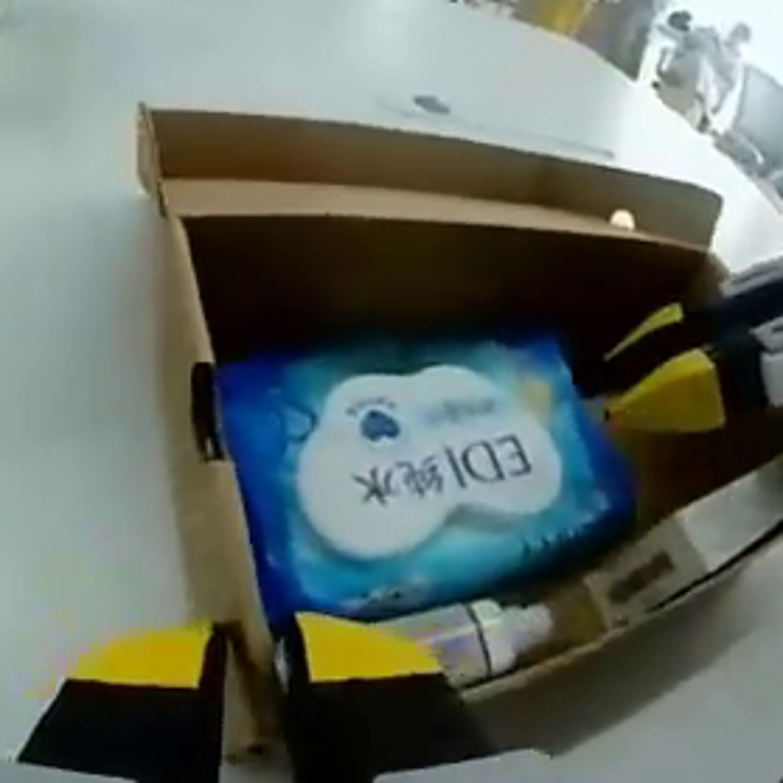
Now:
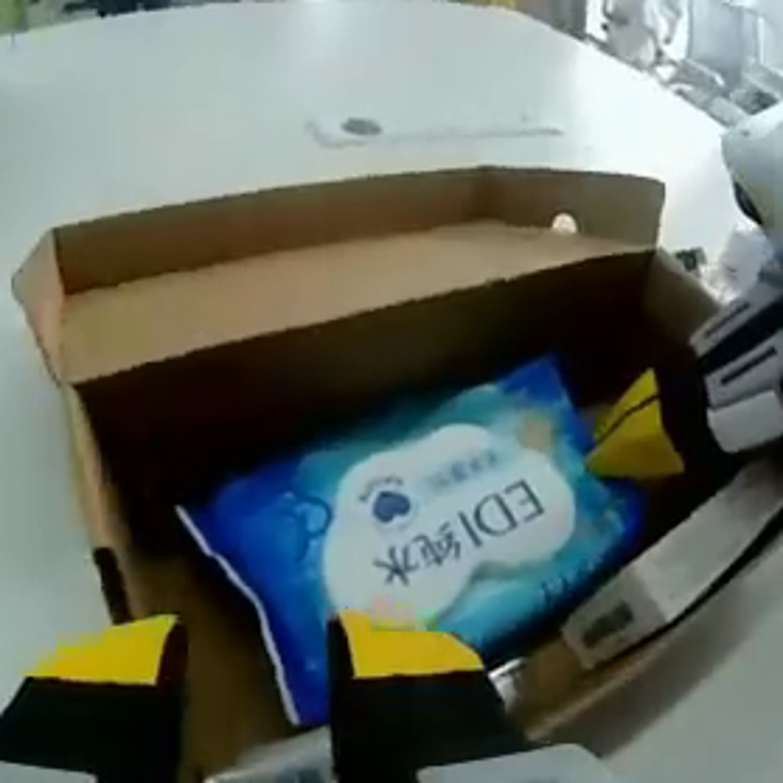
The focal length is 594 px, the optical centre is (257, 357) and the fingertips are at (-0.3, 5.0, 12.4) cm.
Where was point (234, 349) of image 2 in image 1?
[336, 224]
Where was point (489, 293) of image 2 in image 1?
[562, 243]
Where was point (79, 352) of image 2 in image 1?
[183, 197]
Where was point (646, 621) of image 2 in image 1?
[686, 571]
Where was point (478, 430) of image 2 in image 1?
[477, 378]
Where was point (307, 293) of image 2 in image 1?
[394, 207]
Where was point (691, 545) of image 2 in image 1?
[719, 515]
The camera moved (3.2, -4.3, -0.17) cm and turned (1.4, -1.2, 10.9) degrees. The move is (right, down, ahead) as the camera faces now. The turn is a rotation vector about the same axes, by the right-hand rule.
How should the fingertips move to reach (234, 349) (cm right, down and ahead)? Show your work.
Match in image 1: (336, 224)
Lens distortion: small
With the camera's turn undone = (336, 224) rotated by (-1.4, 1.2, -10.9) degrees = (323, 225)
Shift in y = 225 - 349 = -124 px
Pixels from centre = 225 - 357 = -132 px
Depth = (focal length * move down - pixels from centre * move ahead) / shift = (594 * (-4.3) - (-132) * (-0.17)) / (-124) = (-2554.2 - 22.44) / (-124) = -2576.64 / (-124) = 20.8 cm
Right of the camera = (x - centre x) * depth / focal length = (234 - 257) * 20.8 / 594 = -0.8 cm
Down from the camera = (y - centre y) * depth / focal length = (349 - 357) * 20.8 / 594 = -0.3 cm
From the fingertips = (right, down, depth) - fingertips = (-0.8, -0.3, 20.8) - (-0.3, 5.0, 12.4) = (-0.5, -5.3, 8.4) cm
If I closed now, would that point be between the fingertips? no
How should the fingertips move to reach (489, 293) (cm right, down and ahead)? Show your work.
Match in image 1: (562, 243)
Lens distortion: too large to triangulate
Estimated depth: about 23.5 cm
Right of the camera: about 9.8 cm
Down from the camera: about -2.7 cm
From the fingertips = (right, down, depth) - fingertips = (9.8, -2.7, 23.5) - (-0.3, 5.0, 12.4) = (10.1, -7.7, 11.1) cm
If I closed now, would that point be between the fingertips? no
